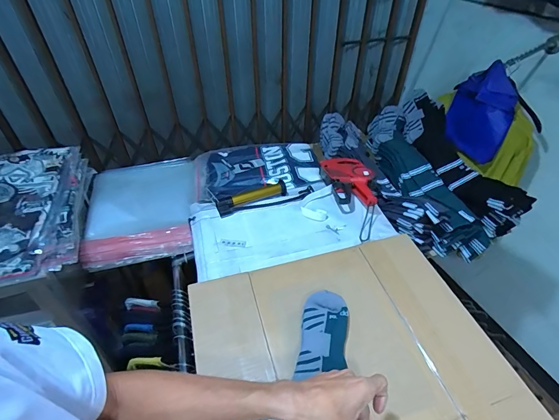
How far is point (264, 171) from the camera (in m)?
0.974
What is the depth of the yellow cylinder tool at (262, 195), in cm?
86.9
